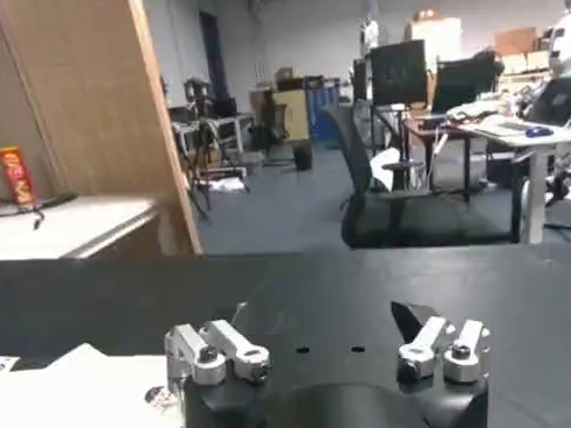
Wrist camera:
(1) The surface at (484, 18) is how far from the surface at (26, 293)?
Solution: roughly 743.8 centimetres
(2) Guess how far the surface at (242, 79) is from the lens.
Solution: roughly 716.6 centimetres
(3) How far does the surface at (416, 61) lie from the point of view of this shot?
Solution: roughly 209.3 centimetres
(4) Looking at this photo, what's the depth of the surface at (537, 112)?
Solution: roughly 165.9 centimetres
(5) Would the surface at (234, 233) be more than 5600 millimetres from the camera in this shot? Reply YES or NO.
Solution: NO
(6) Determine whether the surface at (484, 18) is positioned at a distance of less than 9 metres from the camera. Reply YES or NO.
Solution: YES
